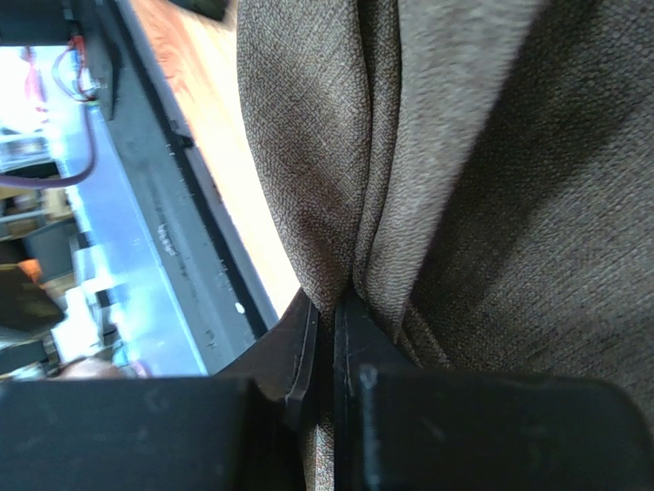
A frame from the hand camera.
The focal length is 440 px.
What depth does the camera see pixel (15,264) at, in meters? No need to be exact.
0.11

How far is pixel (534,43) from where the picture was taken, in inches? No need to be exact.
3

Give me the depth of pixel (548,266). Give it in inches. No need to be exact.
4

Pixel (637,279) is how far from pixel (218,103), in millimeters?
189

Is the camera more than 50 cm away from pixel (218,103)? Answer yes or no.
no

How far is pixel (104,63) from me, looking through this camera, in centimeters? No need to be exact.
34

